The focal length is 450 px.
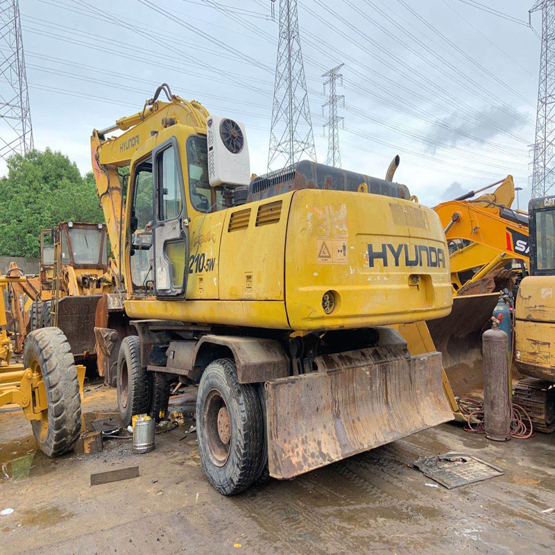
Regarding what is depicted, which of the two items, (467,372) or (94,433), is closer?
(94,433)

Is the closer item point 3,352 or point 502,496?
point 502,496

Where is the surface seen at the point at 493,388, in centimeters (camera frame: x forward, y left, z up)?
(467, -223, -114)

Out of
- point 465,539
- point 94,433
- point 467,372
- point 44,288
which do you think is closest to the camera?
point 465,539

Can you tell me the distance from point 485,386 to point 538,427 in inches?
33.9

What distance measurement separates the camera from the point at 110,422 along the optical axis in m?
5.66

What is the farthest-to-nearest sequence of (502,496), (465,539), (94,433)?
(94,433), (502,496), (465,539)

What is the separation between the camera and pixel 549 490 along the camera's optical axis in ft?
11.7

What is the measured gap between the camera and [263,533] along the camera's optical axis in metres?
3.03

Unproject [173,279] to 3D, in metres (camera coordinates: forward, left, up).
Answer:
(4.24, 0.97, -0.02)

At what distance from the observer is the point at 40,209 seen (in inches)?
935

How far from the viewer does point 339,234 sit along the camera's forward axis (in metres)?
3.12

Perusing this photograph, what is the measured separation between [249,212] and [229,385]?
4.43 ft

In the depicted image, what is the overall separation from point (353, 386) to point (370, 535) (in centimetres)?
103

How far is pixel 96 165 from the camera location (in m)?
7.04

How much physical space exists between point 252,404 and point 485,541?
1756 millimetres

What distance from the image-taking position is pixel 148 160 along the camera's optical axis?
4.84 metres

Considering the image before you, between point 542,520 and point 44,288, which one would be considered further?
point 44,288

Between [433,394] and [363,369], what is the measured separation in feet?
3.07

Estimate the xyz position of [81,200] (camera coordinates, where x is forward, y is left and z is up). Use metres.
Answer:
(23.61, 10.22, 4.03)

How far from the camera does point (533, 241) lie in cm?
530

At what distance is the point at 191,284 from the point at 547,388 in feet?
13.3

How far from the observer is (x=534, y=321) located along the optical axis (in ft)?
15.2
